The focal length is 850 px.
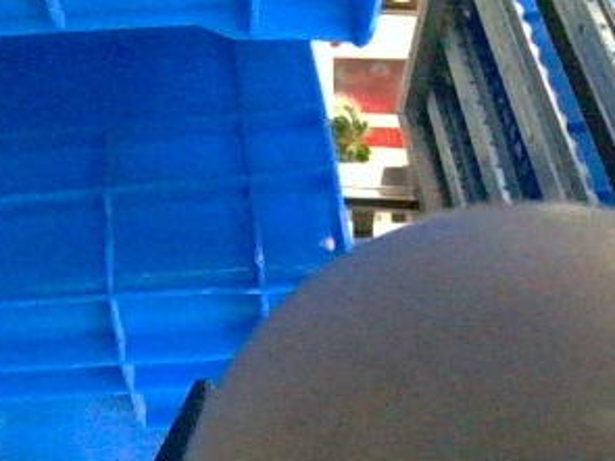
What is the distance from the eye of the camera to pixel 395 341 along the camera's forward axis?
0.251ft

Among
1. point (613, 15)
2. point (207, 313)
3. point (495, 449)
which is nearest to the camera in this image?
point (495, 449)

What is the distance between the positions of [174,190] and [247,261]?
0.04 metres

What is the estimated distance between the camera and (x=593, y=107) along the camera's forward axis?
2.773 feet

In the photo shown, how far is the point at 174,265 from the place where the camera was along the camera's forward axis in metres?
0.27

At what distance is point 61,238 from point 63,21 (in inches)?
3.66

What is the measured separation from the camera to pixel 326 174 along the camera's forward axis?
29.5cm

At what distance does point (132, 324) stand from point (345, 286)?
8.14 inches

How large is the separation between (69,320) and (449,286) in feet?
0.72

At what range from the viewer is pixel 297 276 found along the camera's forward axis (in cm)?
27.5

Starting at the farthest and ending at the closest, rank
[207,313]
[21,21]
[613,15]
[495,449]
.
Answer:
[613,15] > [207,313] > [21,21] > [495,449]

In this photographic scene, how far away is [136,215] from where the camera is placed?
0.28 metres

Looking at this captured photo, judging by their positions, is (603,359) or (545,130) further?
(545,130)

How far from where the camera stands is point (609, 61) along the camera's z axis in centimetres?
78.6

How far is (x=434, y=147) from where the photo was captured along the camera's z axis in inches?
44.53

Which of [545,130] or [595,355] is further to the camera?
[545,130]

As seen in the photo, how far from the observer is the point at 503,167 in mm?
1011

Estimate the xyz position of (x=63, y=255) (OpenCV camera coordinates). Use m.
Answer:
(-0.081, 0.008, 0.272)

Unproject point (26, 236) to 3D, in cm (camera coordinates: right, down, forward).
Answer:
(-9.4, 0.2, 27.4)

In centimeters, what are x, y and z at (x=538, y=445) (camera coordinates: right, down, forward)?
(1.8, 1.7, 7.0)

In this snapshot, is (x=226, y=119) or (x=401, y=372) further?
(x=226, y=119)

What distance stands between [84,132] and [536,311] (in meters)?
0.24
